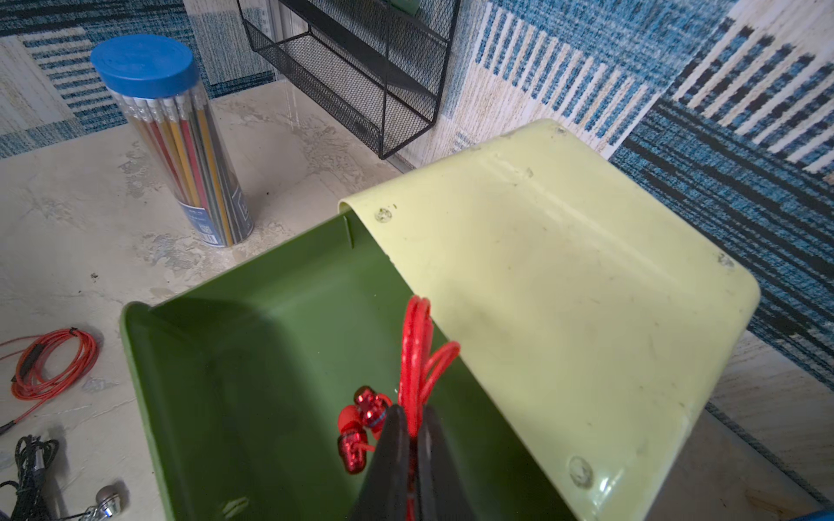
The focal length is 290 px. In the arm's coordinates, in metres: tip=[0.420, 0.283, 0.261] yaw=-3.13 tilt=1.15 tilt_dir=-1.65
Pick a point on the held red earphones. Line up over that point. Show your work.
Held red earphones: at (418, 343)
Where the gripper would land: (414, 425)
Error right in the image ~ -0.003 m
Error up in the image ~ 0.016 m
Image right, in the arm's axes = (cos(yaw), sin(yaw)) = (cos(-3.13), sin(-3.13)) = (-1.000, -0.012)
Image up, in the arm's axes = (-sin(yaw), cos(yaw)) = (0.012, -1.000)
Move = error right * image right + error up * image up = -0.003 * (-1.000, -0.012) + 0.016 * (0.012, -1.000) = (0.003, -0.016) m
Target = tip + move = (0.420, 0.283) + (0.003, -0.016) = (0.423, 0.267) m
Distance to move = sqrt(0.003**2 + (-0.016)**2) = 0.016 m
Lined up already (within 0.02 m)? 0.016 < 0.02, so yes
